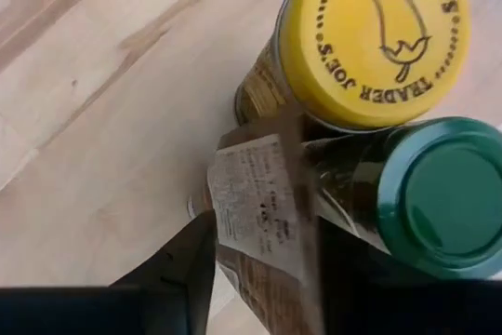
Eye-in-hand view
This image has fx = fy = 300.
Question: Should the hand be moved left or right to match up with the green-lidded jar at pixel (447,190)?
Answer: right

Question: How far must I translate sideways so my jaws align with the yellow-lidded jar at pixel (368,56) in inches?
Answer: right 1.1

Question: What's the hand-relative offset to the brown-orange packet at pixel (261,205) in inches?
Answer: right 0.1, up 0.6, back 0.6

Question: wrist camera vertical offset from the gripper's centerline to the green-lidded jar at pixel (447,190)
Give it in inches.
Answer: up 0.9

